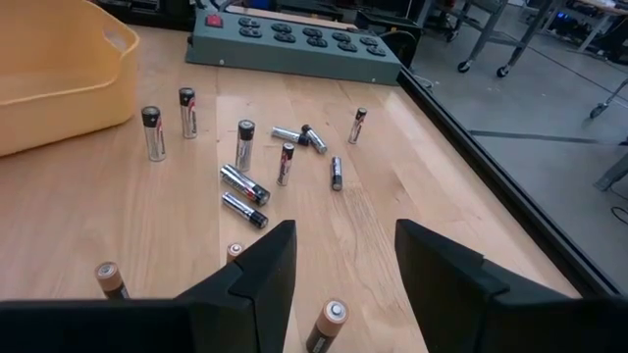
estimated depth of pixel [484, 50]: 160 inches
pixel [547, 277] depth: 11 inches
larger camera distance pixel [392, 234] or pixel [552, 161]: pixel [552, 161]
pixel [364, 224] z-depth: 11 inches
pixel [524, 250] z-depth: 12 inches
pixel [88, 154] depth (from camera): 11 inches
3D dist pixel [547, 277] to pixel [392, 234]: 6 inches
